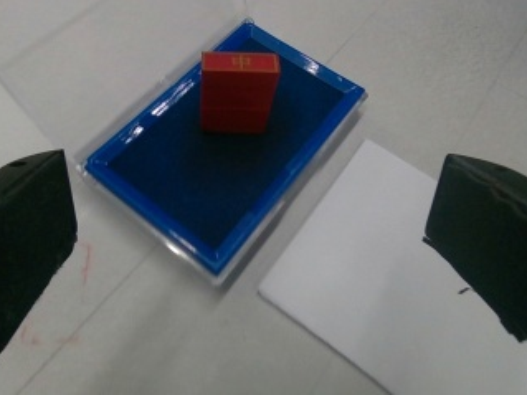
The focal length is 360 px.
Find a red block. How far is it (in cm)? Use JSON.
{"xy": [240, 91], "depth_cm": 15.7}
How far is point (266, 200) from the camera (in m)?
0.165
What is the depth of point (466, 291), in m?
0.167
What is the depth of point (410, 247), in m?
0.175
